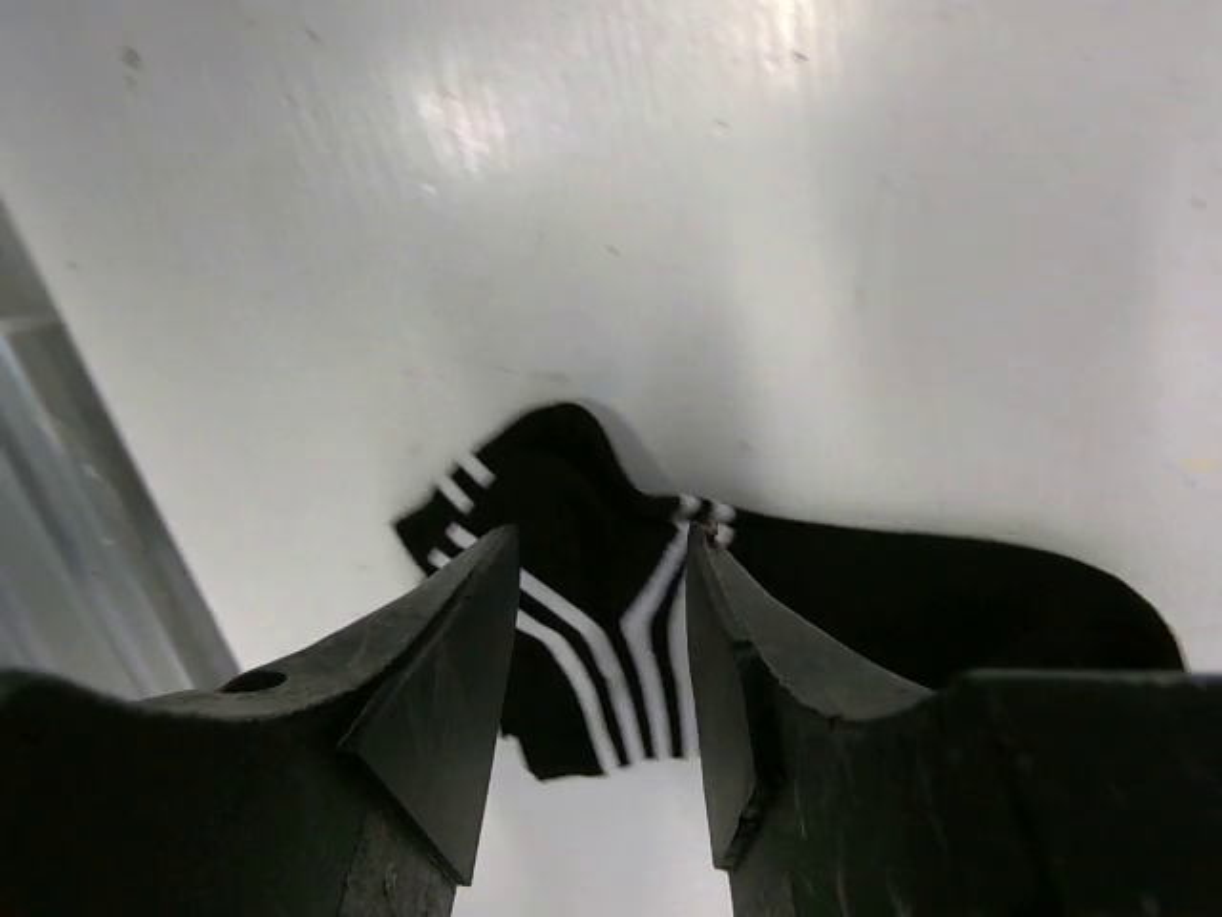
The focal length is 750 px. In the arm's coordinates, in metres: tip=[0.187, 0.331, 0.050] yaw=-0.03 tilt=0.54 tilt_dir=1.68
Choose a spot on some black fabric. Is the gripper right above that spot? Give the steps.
Black fabric: pixel (940, 606)
Where the gripper would land: (617, 482)
Offset right in the image ≈ 0.081 m
Offset up in the image ≈ -0.032 m
Image right, in the arm's axes = (cos(yaw), sin(yaw)) = (cos(-0.03), sin(-0.03)) = (1.000, -0.030)
Image up, in the arm's axes = (-sin(yaw), cos(yaw)) = (0.030, 1.000)
Move = offset right × image right + offset up × image up = 0.081 × (1.000, -0.030) + (-0.032) × (0.030, 1.000) = (0.080, -0.034) m
New position = tip + move = (0.187, 0.331) + (0.080, -0.034) = (0.267, 0.297) m
Length of the move = √(0.080² + (-0.034)²) = 0.087 m
Lined up (within 0.02 m)? 0.087 ≥ 0.02, so no
